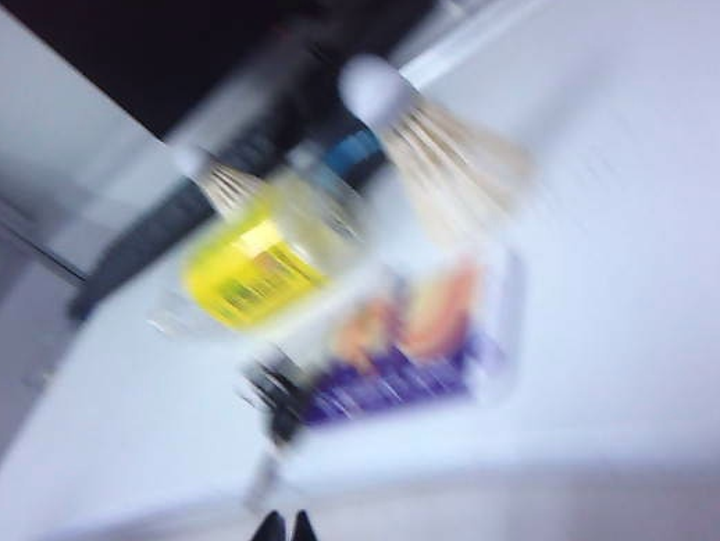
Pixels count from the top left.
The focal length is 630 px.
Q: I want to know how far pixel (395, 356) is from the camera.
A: 273 mm.
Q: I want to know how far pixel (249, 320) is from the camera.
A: 394 mm.
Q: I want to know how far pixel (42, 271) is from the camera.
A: 967 mm.
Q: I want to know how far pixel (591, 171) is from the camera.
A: 261 mm.
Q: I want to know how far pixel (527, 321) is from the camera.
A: 235 mm.
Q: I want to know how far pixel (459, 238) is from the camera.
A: 290 mm.
